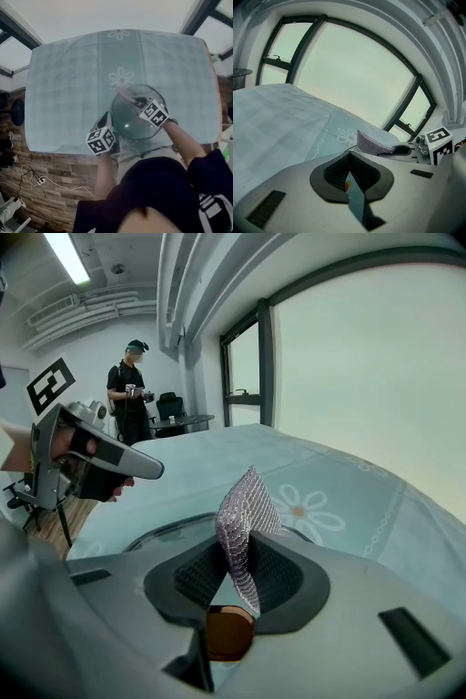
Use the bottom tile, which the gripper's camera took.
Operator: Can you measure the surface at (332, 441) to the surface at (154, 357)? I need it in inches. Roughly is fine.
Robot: ~122 in
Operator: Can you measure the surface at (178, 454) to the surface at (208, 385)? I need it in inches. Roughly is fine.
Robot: ~64 in
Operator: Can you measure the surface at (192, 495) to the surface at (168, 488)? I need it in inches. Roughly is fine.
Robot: ~3 in
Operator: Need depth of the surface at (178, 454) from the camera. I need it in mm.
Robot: The surface at (178, 454) sits about 488 mm away.
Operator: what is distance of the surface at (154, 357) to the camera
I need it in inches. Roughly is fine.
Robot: The depth is 78 in.
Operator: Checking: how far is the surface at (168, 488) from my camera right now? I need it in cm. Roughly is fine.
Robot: I'd say 30 cm.
